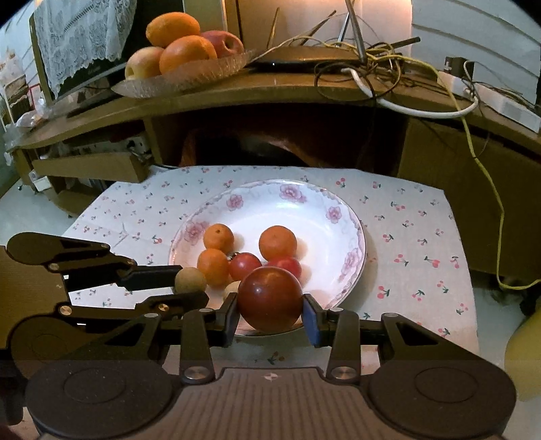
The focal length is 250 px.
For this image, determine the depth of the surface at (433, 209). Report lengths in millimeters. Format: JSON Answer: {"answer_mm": 268}
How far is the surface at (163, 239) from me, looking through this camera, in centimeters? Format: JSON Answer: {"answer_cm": 29}
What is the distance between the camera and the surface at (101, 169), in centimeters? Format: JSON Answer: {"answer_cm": 41}
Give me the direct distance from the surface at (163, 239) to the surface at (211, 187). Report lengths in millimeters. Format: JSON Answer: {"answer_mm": 108}
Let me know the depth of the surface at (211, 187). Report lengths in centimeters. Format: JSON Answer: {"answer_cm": 35}
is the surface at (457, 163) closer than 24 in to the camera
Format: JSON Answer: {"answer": true}
